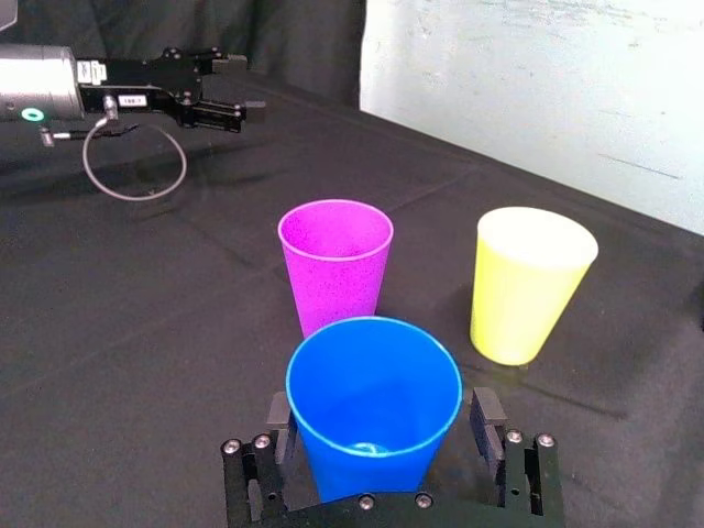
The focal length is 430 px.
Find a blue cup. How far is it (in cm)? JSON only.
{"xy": [375, 387], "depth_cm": 19.8}
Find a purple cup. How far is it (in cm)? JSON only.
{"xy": [336, 241], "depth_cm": 27.5}
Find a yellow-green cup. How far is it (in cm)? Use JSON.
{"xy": [509, 321], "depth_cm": 24.5}
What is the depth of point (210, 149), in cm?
53.2
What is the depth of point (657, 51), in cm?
58.1
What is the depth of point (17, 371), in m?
0.254
